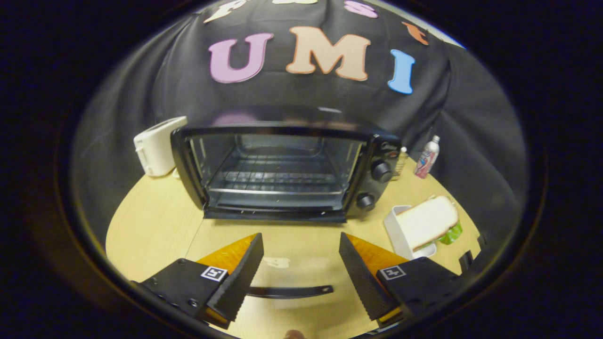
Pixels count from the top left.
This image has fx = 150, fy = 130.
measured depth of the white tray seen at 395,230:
22.8 cm
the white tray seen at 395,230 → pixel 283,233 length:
19.9 cm
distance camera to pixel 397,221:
22.7 cm
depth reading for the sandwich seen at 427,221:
20.0 cm
